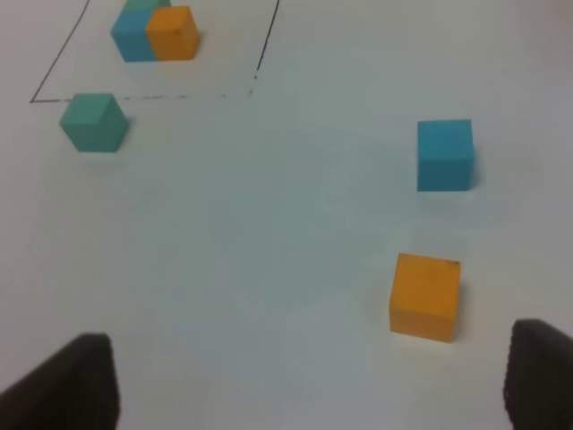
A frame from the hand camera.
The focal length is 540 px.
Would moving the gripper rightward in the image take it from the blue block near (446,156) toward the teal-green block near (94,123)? no
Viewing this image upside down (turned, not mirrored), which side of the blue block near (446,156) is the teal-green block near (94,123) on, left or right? right
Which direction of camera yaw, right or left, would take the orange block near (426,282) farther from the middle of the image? left
